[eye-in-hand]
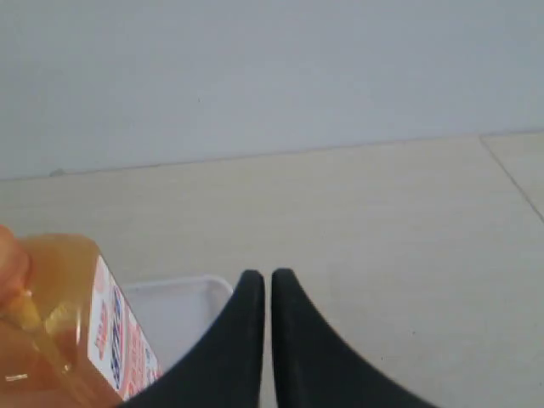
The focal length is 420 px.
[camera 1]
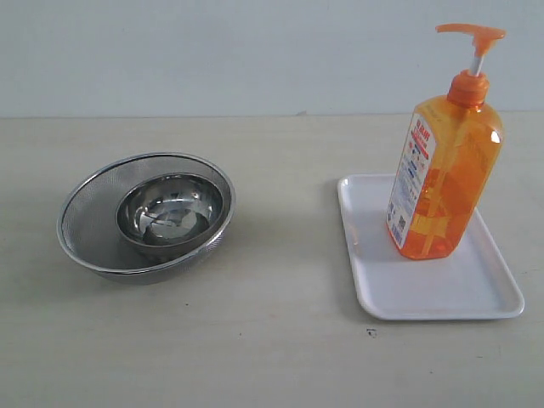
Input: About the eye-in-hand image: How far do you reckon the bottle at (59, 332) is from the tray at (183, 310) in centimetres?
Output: 23 cm
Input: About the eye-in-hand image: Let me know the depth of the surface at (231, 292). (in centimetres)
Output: 43 cm
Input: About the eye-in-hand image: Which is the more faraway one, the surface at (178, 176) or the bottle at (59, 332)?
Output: The surface at (178, 176)
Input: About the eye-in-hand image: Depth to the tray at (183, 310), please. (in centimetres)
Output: 42 cm
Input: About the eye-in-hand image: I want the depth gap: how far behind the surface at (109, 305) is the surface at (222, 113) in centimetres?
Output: 29 cm
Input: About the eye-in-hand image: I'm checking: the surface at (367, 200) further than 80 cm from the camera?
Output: Nope
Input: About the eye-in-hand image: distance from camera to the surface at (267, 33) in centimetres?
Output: 46 cm
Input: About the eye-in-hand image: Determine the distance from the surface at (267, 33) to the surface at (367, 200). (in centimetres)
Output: 23 cm
